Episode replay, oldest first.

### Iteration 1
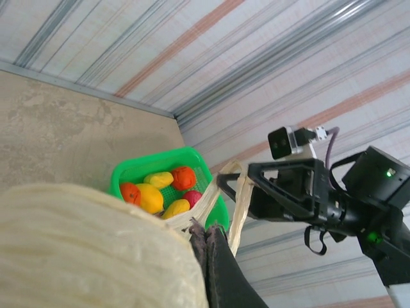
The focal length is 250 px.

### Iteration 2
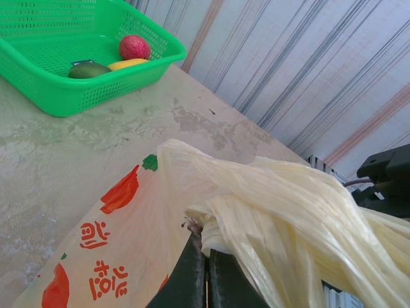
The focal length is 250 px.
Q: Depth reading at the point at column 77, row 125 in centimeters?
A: 40.5 centimeters.
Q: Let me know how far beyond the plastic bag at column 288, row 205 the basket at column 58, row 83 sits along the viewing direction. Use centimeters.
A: 22.0 centimeters.
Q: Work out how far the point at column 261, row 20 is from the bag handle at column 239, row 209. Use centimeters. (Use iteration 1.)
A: Best guess: 57.8 centimeters.
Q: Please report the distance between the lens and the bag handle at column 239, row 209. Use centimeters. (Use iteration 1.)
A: Its depth is about 29.4 centimeters.
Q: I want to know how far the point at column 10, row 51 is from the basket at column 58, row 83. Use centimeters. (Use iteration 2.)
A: Best guess: 6.7 centimeters.
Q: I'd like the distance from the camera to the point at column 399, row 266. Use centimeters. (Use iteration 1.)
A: Roughly 30.3 centimeters.
